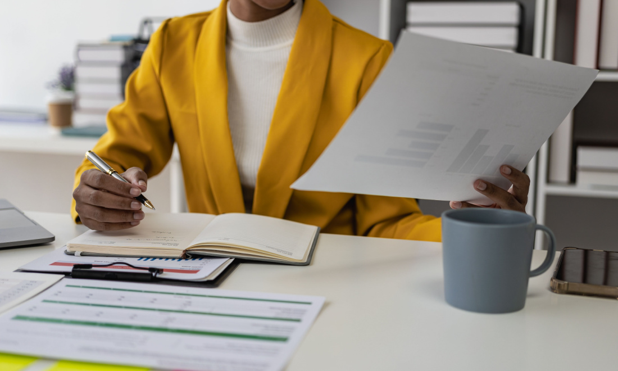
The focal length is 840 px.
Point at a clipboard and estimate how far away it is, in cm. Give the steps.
Position in the image: (154, 279)
Endpoints: (16, 270), (228, 276)
Span in the image = √((228 − 16)² + (276 − 270)²) = 212 px
Real span ≈ 21.6 cm
Distance = focal length × real span ÷ span in the image = 840 × 21.6 ÷ 212 = 85.6 cm
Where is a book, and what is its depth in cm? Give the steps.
Position in the image: (205, 239)
Endpoints: (67, 244), (317, 236)
Span in the image = √((317 − 67)² + (244 − 236)²) = 250 px
Real span ≈ 28.7 cm
Distance = focal length × real span ÷ span in the image = 840 × 28.7 ÷ 250 = 96.4 cm
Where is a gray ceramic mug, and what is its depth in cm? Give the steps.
Position in the image: (490, 258)
Endpoints: (475, 311), (502, 209)
Span in the image = √((502 − 475)² + (311 − 209)²) = 106 px
Real span ≈ 9.8 cm
Distance = focal length × real span ÷ span in the image = 840 × 9.8 ÷ 106 = 77.7 cm
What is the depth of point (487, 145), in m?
0.886
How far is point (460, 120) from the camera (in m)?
0.835
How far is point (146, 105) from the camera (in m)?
1.284
